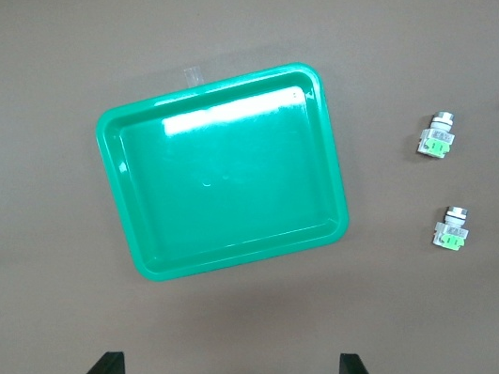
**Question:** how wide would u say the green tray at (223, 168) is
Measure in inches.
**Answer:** Something like 12.8 in.

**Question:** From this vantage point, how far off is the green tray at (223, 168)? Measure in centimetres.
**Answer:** Around 55.2 cm.

